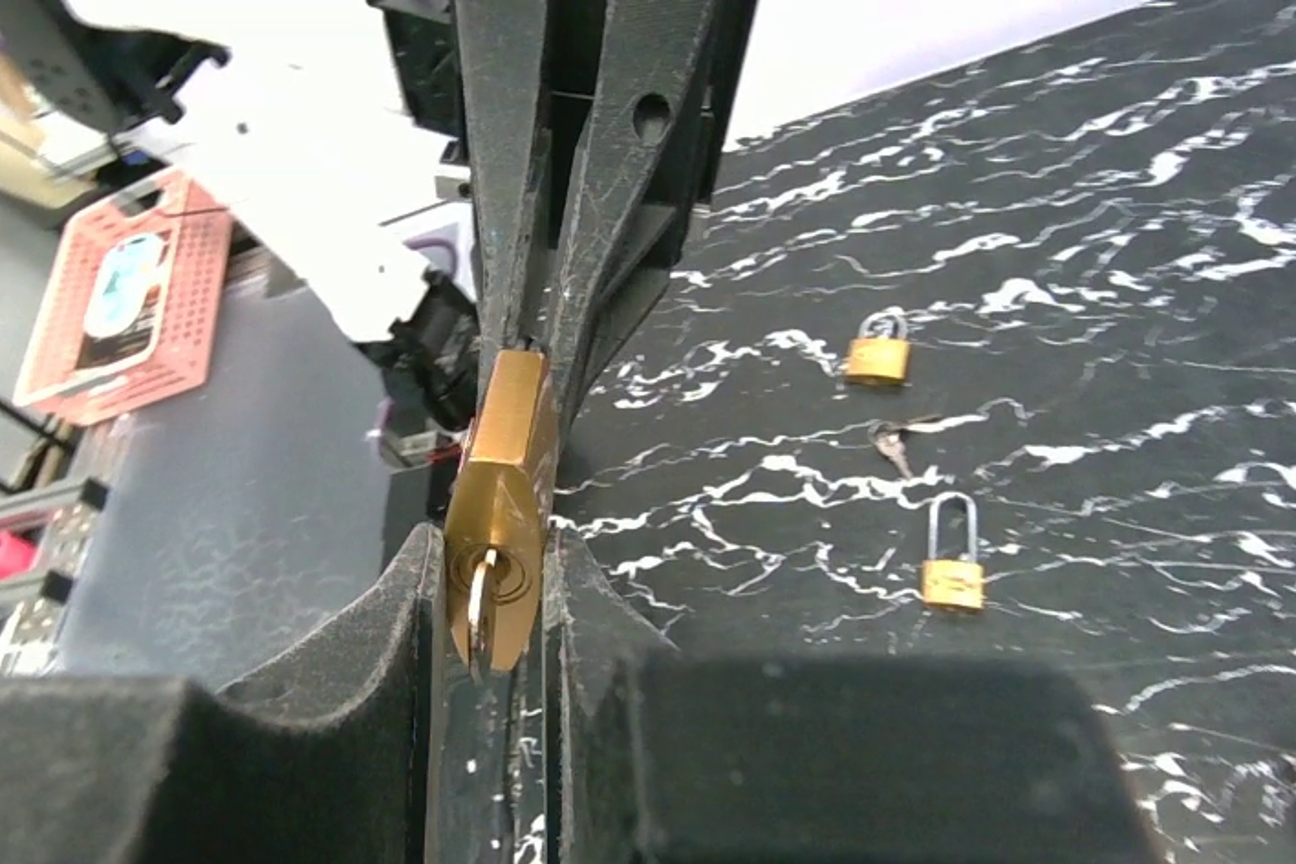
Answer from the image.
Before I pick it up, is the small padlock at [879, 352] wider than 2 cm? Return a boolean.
True
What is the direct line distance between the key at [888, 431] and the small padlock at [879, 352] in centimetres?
Best guess: 5.8 cm.
